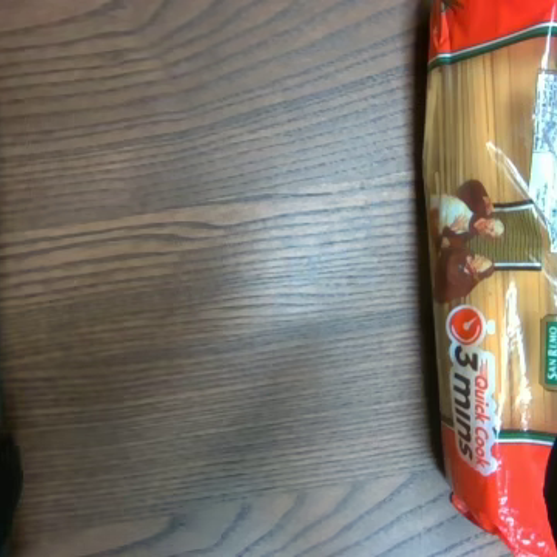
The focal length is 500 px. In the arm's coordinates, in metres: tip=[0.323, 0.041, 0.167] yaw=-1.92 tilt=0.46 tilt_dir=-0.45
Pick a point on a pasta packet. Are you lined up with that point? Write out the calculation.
Pasta packet: pixel (508, 246)
Where the gripper would land: (256, 344)
Offset right in the picture ≈ 0.111 m
Offset up in the picture ≈ 0.050 m
Picture right, in the arm's axes = (cos(yaw), sin(yaw)) = (cos(-1.92), sin(-1.92)) = (-0.342, -0.940)
Picture up, in the arm's axes = (-sin(yaw), cos(yaw)) = (0.940, -0.342)
Move = offset right × picture right + offset up × picture up = 0.111 × (-0.342, -0.940) + 0.050 × (0.940, -0.342) = (0.009, -0.121) m
Goal = tip + move = (0.323, 0.041) + (0.009, -0.121) = (0.332, -0.080) m
Distance to move = √(0.009² + (-0.121)²) = 0.121 m
Lined up (within 0.02 m)? 0.121 ≥ 0.02, so no
